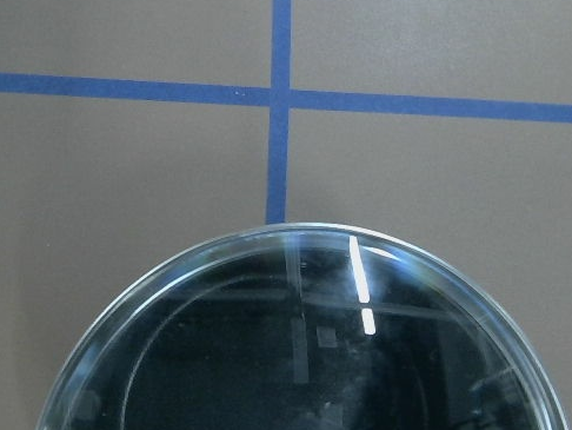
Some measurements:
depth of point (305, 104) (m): 0.288
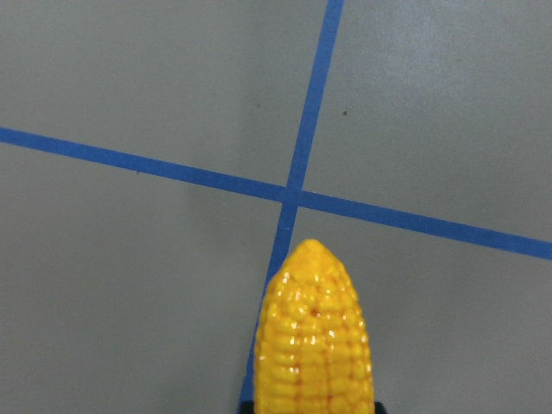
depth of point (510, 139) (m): 0.235
